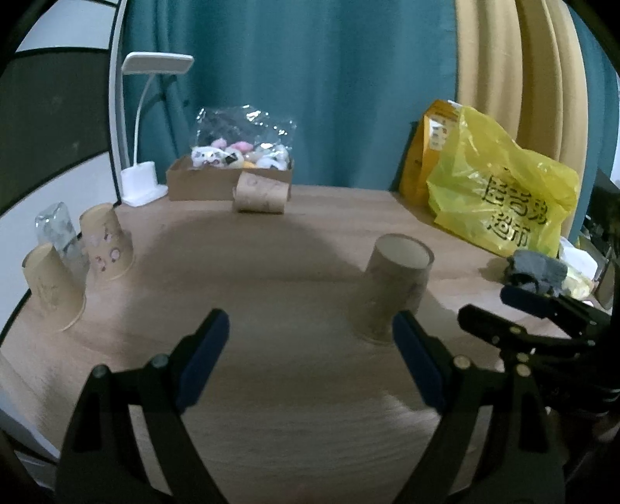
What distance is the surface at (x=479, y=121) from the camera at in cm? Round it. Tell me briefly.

The scene depth at the surface at (x=479, y=121) is 30 centimetres.

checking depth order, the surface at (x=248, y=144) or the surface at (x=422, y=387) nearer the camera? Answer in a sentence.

Between the surface at (x=248, y=144) and the surface at (x=422, y=387), the one closer to the camera is the surface at (x=422, y=387).

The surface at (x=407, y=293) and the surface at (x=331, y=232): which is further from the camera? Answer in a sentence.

Between the surface at (x=407, y=293) and the surface at (x=331, y=232), the more distant from the lens is the surface at (x=331, y=232).

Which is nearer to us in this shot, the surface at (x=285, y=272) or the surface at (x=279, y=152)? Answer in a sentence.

Out of the surface at (x=285, y=272) and the surface at (x=279, y=152), closest to the camera is the surface at (x=285, y=272).

